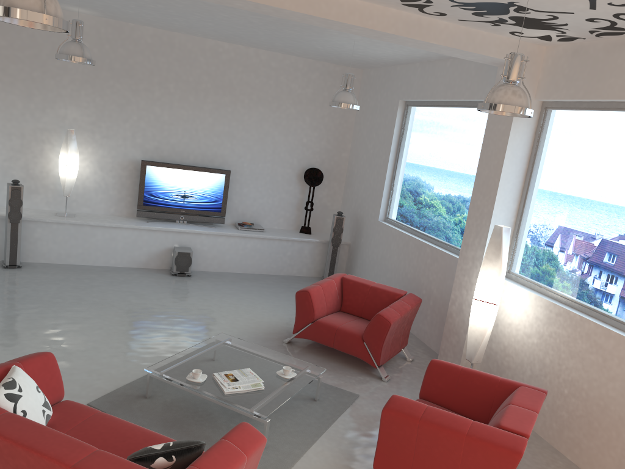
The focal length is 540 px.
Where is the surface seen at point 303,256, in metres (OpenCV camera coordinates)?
(-0.16, 0.37, 8.93)

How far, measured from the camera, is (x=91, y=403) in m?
4.33

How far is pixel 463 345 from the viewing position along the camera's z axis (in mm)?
5735

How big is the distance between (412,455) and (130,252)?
5636mm

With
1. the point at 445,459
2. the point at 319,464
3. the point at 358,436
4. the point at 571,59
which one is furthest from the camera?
the point at 571,59

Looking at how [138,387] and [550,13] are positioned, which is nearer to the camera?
[550,13]

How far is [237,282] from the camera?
8124 mm

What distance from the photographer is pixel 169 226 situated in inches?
321

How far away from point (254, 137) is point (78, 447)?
22.1ft

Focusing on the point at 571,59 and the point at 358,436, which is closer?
the point at 358,436

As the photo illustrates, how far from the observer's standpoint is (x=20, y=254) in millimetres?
7325

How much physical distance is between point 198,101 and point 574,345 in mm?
6287

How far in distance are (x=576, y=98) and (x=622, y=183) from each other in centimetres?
89

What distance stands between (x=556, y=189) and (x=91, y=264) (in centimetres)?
623

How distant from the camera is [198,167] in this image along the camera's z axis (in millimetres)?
8399

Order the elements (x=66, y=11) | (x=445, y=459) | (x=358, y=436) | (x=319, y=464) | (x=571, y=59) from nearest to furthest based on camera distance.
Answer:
(x=445, y=459) → (x=319, y=464) → (x=358, y=436) → (x=571, y=59) → (x=66, y=11)

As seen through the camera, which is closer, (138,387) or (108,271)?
(138,387)

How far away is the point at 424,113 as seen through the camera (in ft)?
24.4

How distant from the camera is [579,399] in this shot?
4.55m

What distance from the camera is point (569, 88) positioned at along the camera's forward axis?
4.90m

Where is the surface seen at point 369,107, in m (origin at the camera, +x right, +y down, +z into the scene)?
(0.93, -2.06, 8.81)

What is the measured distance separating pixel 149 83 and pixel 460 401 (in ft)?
20.9

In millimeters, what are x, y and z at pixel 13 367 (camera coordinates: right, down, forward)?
(-1829, 813, 3313)
